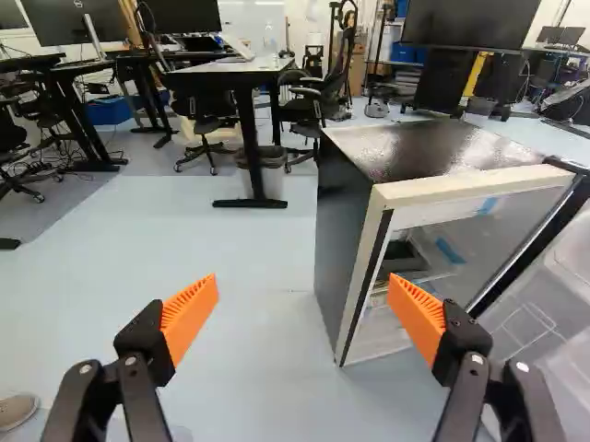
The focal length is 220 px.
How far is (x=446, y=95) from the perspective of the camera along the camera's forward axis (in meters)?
3.387

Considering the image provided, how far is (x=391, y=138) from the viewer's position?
0.550m

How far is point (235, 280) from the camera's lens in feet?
3.888

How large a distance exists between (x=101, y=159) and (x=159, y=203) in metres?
1.166

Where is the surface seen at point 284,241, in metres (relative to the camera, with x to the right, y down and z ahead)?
(-0.123, 0.074, 1.405)

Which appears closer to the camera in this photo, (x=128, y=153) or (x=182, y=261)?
(x=182, y=261)

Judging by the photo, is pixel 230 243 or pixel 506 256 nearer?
pixel 506 256

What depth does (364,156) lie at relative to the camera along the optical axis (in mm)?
479

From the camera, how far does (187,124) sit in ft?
8.248

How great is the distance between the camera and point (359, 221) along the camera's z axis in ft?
1.523

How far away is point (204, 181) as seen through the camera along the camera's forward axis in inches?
78.93

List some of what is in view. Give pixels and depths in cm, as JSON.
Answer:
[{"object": "door", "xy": [544, 313], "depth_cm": 49.2}]

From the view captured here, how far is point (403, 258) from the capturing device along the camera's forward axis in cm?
83.2

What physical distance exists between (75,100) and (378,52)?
4214 mm

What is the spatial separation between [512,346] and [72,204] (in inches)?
108.61

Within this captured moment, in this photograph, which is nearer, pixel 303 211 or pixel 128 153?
pixel 303 211

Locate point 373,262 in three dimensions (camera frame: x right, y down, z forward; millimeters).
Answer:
(148, 69, 466)

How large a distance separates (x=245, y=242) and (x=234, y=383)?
2.517 ft
